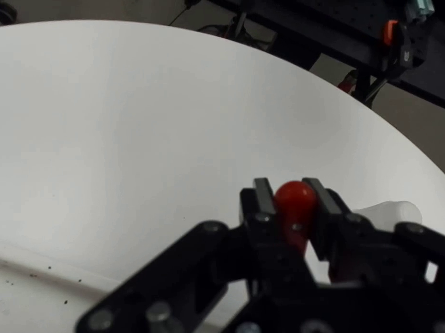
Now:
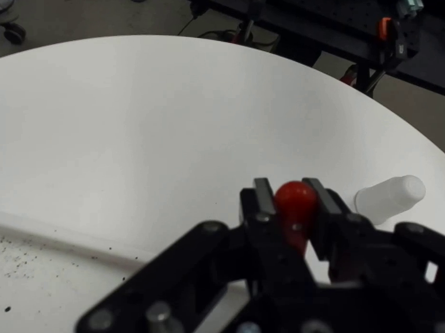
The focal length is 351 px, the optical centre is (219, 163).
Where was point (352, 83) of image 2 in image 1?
[351, 90]
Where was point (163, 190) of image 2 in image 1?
[124, 199]
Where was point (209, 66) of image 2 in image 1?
[191, 61]
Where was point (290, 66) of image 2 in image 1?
[283, 67]
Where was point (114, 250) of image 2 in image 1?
[54, 270]
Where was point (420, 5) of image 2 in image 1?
[431, 9]
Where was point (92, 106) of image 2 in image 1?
[52, 98]
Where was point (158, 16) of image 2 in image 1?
[157, 6]
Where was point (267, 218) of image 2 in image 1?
on the gripper
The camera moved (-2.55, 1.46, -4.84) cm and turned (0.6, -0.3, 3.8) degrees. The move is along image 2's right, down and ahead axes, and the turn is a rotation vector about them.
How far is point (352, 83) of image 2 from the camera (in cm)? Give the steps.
Match in image 1: (351, 90)
Lens distortion: small
With the camera's turn undone = (351, 90) rotated by (-0.6, 0.3, -3.8) degrees = (348, 85)
Shift in x = 348 − 352 = -4 px, too small to triangulate
Depth ≈ 61.0 cm
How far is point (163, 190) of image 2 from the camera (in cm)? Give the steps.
Match in image 1: (124, 199)
Lens distortion: small
With the camera's turn undone = (124, 199) rotated by (-0.6, 0.3, -3.8) degrees = (129, 209)
Shift in x = 129 − 163 = -34 px
Pixels from centre = 129 − 219 = -90 px
Depth = (focal length × move right − pixels from centre × move ahead) / shift = (351 × (-2.55) − (-90) × (-4.84)) / (-34) = (-895.05 − 435.6) / (-34) = -1330.65 / (-34) = 39.1 cm
